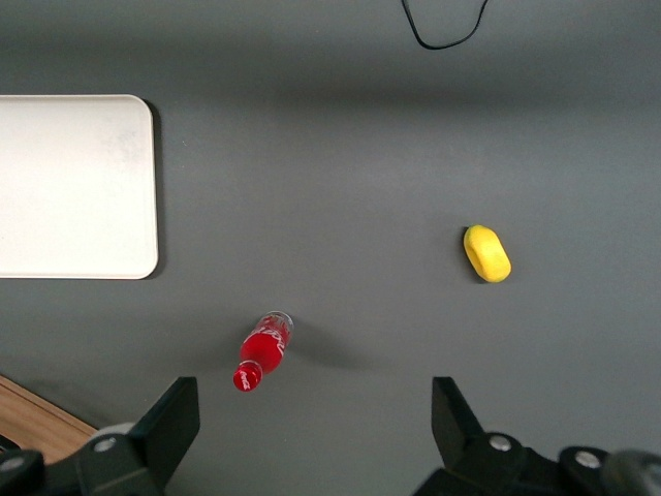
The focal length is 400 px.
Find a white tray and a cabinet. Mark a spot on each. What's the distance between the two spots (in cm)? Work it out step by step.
White tray: pixel (72, 186), depth ≈ 59.4 cm
Cabinet: pixel (31, 419), depth ≈ 59.1 cm
Gap across the image ≈ 35.4 cm
Depth gap = 59.4 - 59.1 = 0.3 cm
Total distance = √(gap across the image² + depth gap²) = √(35.4² + 0.3²) = 35.4 cm
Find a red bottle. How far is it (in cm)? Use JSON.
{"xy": [263, 350], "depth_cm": 47.4}
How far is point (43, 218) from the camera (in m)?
0.599
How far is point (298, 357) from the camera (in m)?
0.614
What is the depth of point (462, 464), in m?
0.090
